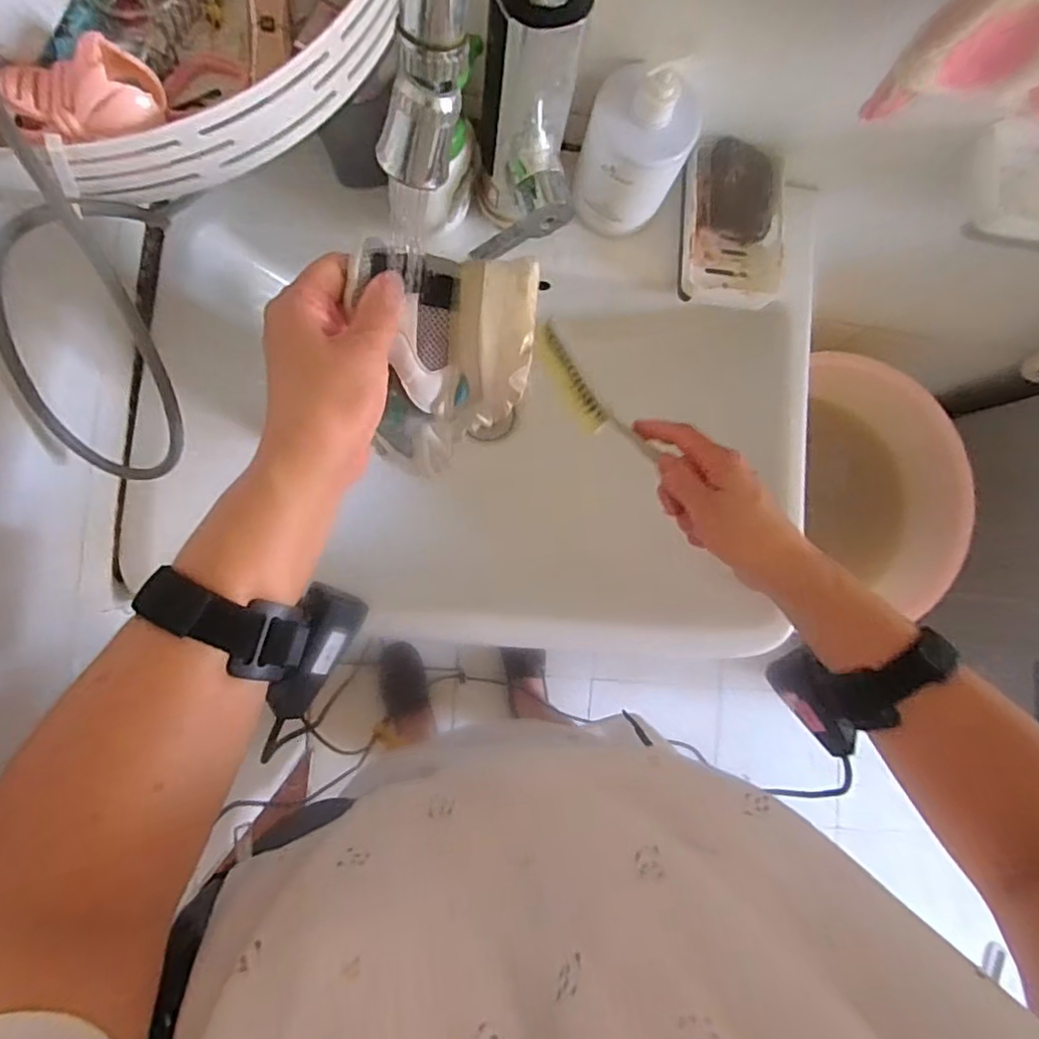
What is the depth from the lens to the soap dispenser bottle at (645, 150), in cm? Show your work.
Edges: (667, 64), (613, 237)
Actual size across the line of sight ≈ 14.4 cm
Apparent size = sqrt((667 - 613)^2 + (237 - 64)^2) = 181 px
Focal length ≈ 620 px
Distance from the camera = focal length * actual size / apparent size = 620 * 14.4 / 181 = 49.3 cm
